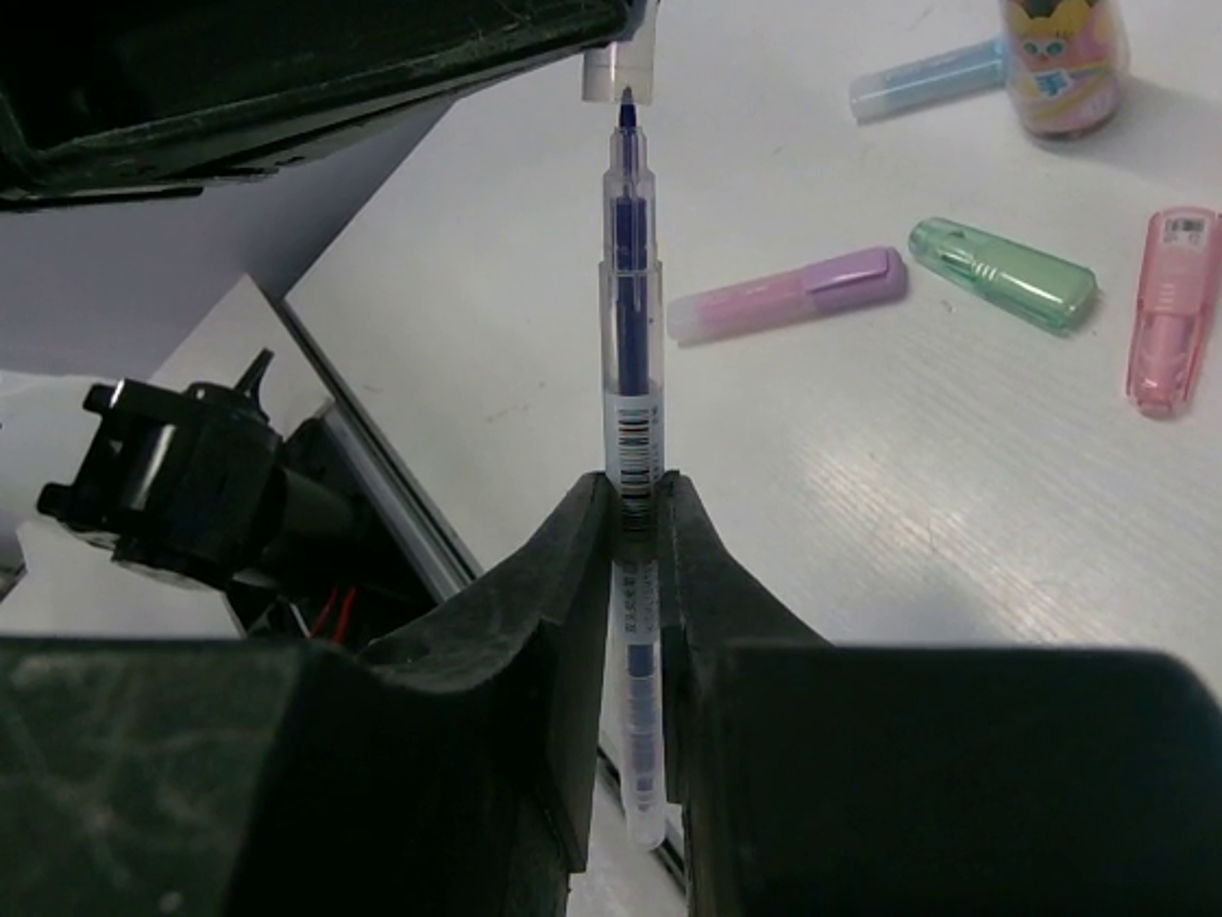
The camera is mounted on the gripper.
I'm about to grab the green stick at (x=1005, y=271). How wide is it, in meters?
around 0.027 m
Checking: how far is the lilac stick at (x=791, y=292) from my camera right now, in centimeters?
around 40.3 cm
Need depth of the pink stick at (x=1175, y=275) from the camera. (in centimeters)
around 32.1 cm
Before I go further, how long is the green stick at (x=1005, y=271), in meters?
around 0.086 m
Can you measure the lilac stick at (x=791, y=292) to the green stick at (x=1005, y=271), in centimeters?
around 9.5 cm
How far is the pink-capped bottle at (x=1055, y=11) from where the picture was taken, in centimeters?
around 32.5 cm
